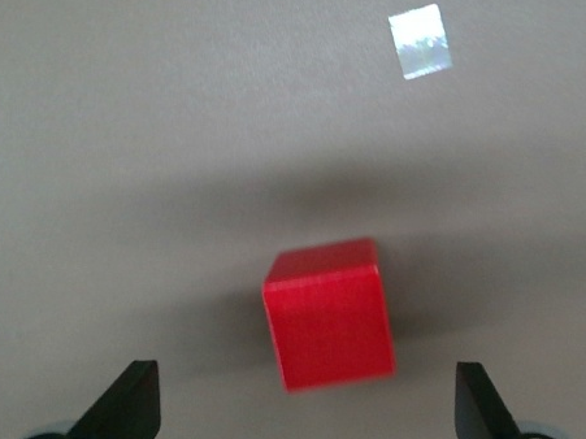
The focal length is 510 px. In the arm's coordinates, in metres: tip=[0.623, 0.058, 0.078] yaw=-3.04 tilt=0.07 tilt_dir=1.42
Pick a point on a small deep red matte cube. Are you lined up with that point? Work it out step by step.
Small deep red matte cube: at (324, 291)
Where the gripper would land: (317, 320)
Gap right in the image ≈ 0.003 m
Gap up in the image ≈ 0.012 m
Image right, in the arm's axes = (cos(yaw), sin(yaw)) = (cos(-3.04), sin(-3.04)) = (-0.995, -0.101)
Image up, in the arm's axes = (-sin(yaw), cos(yaw)) = (0.101, -0.995)
Move = gap right × image right + gap up × image up = 0.003 × (-0.995, -0.101) + 0.012 × (0.101, -0.995) = (-0.002, -0.012) m
Target = tip + move = (0.623, 0.058) + (-0.002, -0.012) = (0.621, 0.046) m
Length of the move = √((-0.002)² + (-0.012)²) = 0.012 m
Lined up (within 0.02 m)? 0.012 < 0.02, so yes
